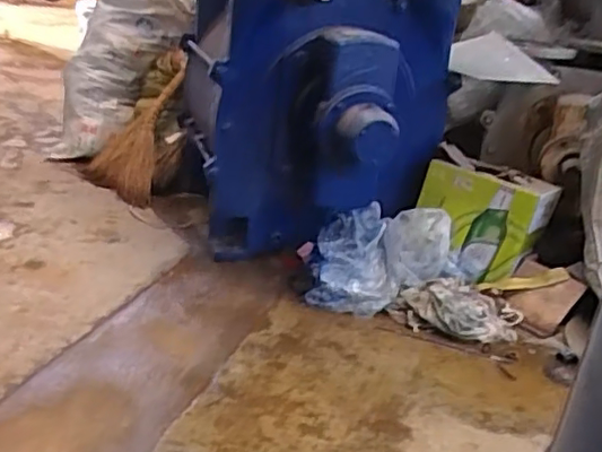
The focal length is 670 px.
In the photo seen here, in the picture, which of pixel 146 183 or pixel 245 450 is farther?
pixel 146 183

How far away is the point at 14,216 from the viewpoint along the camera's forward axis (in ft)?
6.186

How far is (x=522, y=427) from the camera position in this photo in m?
1.270

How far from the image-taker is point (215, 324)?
1457 mm

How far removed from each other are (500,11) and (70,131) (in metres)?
1.465

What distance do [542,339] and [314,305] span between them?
520 mm

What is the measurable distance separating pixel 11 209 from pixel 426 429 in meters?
1.326

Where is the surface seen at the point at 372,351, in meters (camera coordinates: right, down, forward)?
(0.151, 0.276, 1.472)

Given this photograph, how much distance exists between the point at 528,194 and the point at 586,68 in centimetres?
57.1

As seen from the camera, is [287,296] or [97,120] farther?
[97,120]

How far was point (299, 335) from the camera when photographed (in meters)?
1.475

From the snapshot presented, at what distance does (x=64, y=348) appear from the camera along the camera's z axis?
129.9 centimetres

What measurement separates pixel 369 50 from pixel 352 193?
0.337 metres

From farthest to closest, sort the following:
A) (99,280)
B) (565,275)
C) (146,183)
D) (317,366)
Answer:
(146,183), (565,275), (99,280), (317,366)

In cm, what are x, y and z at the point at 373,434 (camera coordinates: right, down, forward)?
(12.7, 37.6, 120.8)

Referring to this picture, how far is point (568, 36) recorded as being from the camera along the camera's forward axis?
2.172m

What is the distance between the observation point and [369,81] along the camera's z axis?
5.144 feet

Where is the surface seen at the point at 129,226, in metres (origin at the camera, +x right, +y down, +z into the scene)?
(-0.501, 0.003, 1.915)

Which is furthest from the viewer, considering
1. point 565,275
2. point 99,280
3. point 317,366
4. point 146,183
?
point 146,183

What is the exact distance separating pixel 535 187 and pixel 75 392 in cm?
121.4

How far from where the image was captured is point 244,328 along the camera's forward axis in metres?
1.460

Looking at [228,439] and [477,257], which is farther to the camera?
[477,257]

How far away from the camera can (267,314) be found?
153.8 centimetres
